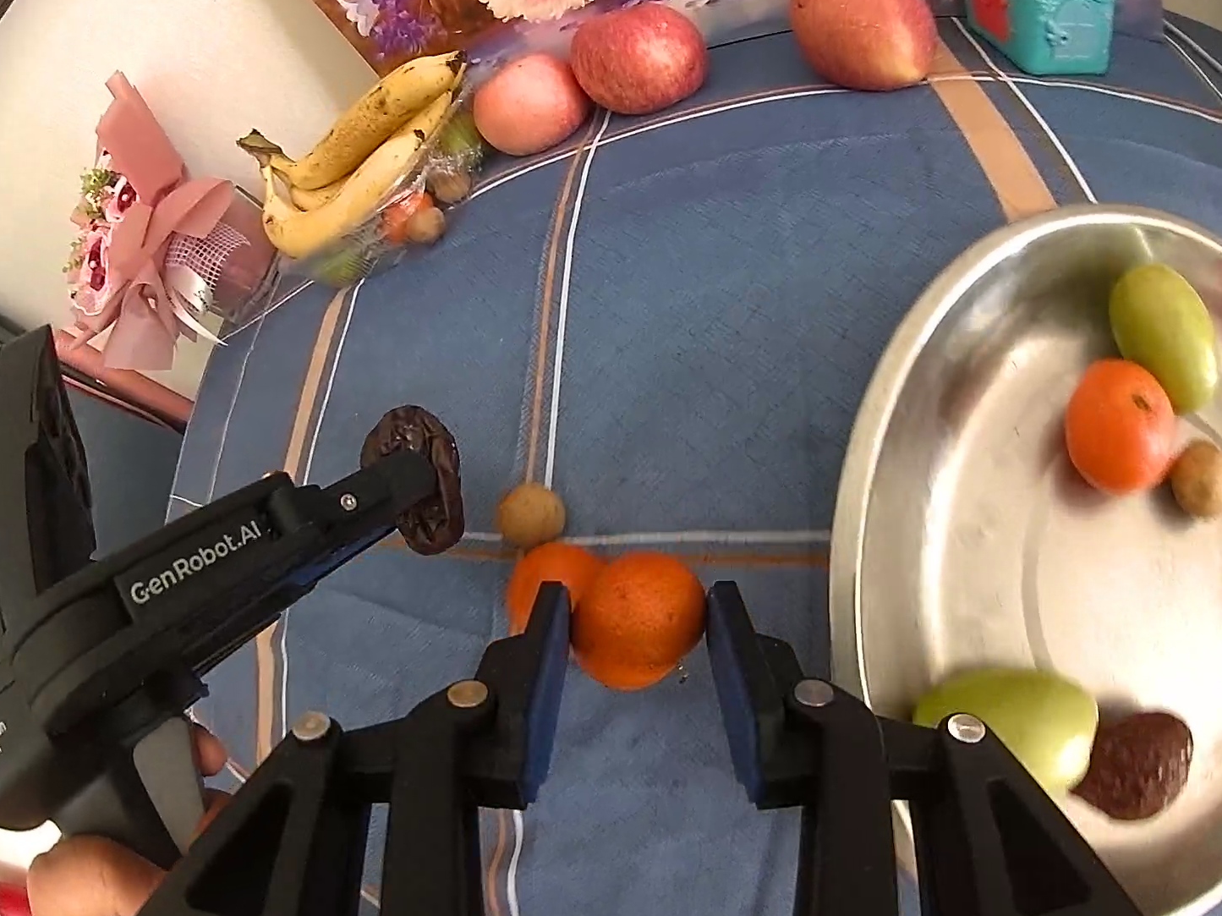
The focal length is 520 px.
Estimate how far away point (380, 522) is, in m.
0.141
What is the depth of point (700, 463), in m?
0.178
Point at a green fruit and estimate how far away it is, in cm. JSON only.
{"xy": [1041, 716], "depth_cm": 8.3}
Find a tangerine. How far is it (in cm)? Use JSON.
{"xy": [642, 613], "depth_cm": 10.9}
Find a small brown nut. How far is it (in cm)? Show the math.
Pixel: (529, 510)
Edge pixels: (499, 526), (562, 502)
Apparent span = sqrt((562 - 499)^2 + (526 - 502)^2) = 67 px
Actual span: about 2.5 cm
Depth = focal length * actual span / apparent span = 520 * 2.5 / 67 = 19.4 cm
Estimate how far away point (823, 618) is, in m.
0.145
